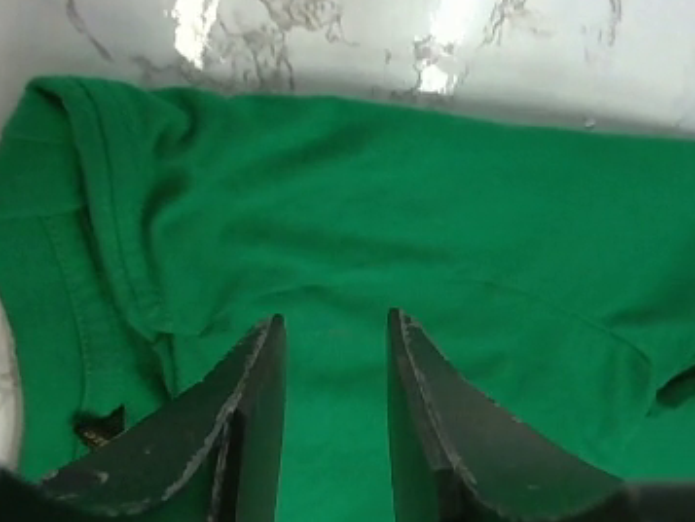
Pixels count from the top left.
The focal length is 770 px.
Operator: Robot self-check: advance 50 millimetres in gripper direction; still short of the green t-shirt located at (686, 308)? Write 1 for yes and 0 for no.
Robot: 1
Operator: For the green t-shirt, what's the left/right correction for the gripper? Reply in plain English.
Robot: Roughly 137 millimetres right.
